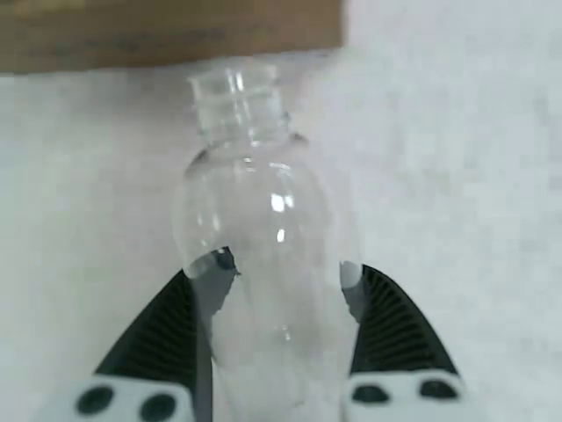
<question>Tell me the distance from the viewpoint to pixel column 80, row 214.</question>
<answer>17.9 cm</answer>
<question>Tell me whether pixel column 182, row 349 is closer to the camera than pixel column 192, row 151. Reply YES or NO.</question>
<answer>YES</answer>
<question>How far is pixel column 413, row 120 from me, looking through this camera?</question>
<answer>15.0 cm</answer>
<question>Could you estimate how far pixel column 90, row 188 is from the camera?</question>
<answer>17.8 cm</answer>
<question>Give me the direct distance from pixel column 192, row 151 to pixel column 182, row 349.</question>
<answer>9.5 cm</answer>
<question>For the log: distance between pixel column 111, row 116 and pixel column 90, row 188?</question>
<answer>3.3 cm</answer>
